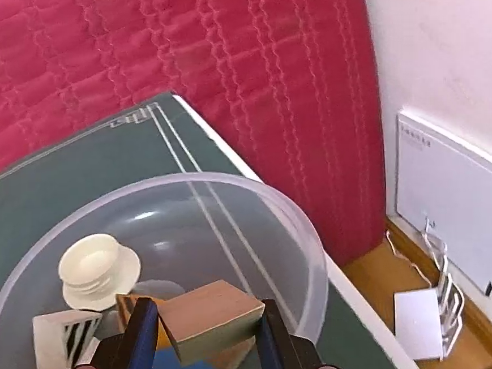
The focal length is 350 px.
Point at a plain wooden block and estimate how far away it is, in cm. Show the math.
Location: (212, 318)
Edge pixels: (166, 334), (263, 304)
Span in the image = √((263 − 166)² + (334 − 304)²) = 102 px
Actual span ≈ 3.2 cm
Depth = focal length × actual span / span in the image = 350 × 3.2 / 102 = 11.0 cm
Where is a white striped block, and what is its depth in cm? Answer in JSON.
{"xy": [64, 335], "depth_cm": 18.9}
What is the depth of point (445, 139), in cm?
61.6
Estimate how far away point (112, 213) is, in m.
0.282
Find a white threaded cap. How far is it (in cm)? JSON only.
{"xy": [98, 267], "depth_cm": 23.6}
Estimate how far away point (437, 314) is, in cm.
77.3
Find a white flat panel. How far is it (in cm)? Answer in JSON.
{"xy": [463, 202], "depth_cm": 62.5}
